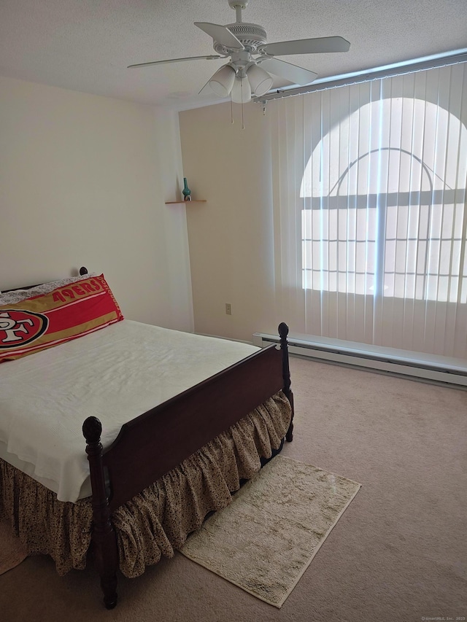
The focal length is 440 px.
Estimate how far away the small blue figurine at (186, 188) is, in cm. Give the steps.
Opposite edges: (184, 177), (187, 201)
Actual span ≈ 24.2 cm
Span in the image = √((187 − 184)² + (201 − 177)²) = 24 px
Distance = focal length × actual span ÷ span in the image = 440 × 24.2 ÷ 24 = 443.7 cm
